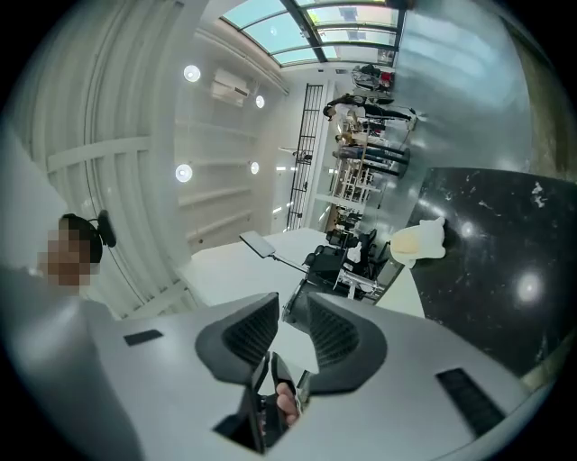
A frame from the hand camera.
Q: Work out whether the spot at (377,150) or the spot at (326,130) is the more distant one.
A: The spot at (326,130) is the farther one.
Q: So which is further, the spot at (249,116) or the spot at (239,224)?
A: the spot at (239,224)
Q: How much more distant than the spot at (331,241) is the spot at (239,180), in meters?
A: By about 1.72 m.
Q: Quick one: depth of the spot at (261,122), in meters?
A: The depth is 5.40 m.
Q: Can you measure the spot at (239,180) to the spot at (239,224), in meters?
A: Estimated: 2.19 m.
